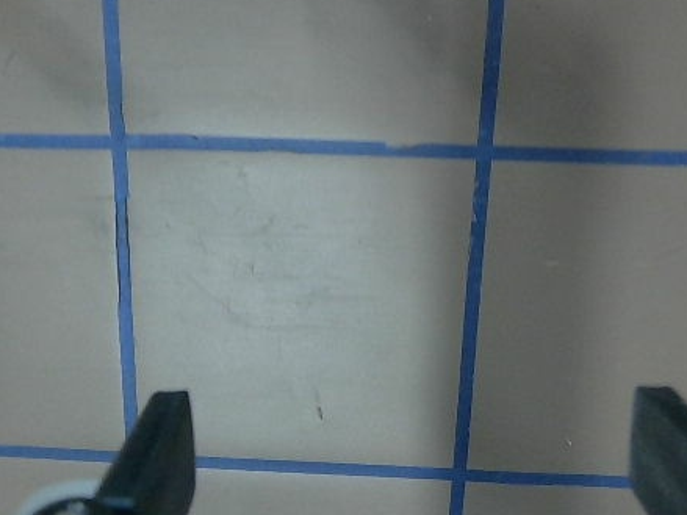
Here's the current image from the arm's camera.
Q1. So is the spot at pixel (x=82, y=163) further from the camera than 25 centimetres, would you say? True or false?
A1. true

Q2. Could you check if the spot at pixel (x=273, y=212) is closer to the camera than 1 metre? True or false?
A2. true

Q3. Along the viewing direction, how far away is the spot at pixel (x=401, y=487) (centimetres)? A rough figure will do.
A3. 54 centimetres

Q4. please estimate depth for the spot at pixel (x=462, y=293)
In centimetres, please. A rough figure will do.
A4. 50 centimetres

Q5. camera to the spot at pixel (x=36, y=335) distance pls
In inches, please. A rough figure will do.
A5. 21 inches

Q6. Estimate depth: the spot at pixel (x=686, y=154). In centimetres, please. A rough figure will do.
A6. 46 centimetres

